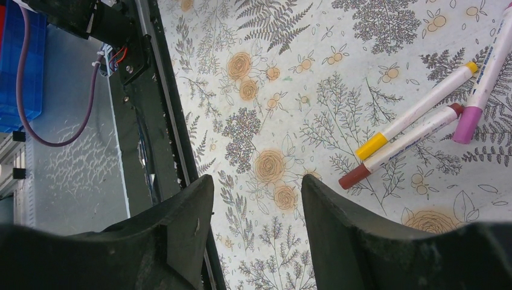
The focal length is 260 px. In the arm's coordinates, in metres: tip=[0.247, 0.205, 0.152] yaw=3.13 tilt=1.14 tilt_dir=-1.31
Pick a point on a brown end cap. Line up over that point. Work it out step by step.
Brown end cap: pixel (360, 173)
Spot straight below the gripper: (329, 187)
Error right in the picture ~ 0.033 m
Error up in the picture ~ 0.012 m
Picture right, in the arm's axes = (cos(yaw), sin(yaw)) = (cos(3.13), sin(3.13)) = (-1.000, 0.012)
Picture up, in the arm's axes = (-sin(yaw), cos(yaw)) = (-0.012, -1.000)
Move = error right * picture right + error up * picture up = 0.033 * (-1.000, 0.012) + 0.012 * (-0.012, -1.000) = (-0.033, -0.012) m
Target = tip + move = (0.247, 0.205) + (-0.033, -0.012) = (0.214, 0.193) m
Distance to move = sqrt((-0.033)**2 + (-0.012)**2) = 0.035 m
Lined up before the move (within 0.02 m)? 0.035 >= 0.02, so no
